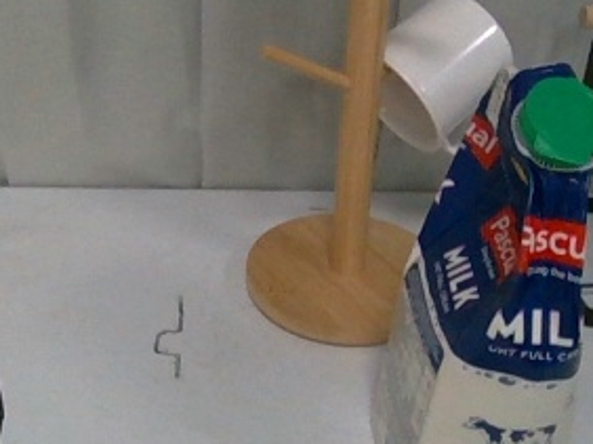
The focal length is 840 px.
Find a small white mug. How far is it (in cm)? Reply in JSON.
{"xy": [446, 53], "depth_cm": 45.1}
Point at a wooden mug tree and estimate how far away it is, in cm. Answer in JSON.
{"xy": [324, 274], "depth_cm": 51.5}
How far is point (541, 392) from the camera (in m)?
0.31
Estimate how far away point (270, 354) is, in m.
0.48
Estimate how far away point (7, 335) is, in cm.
48.9
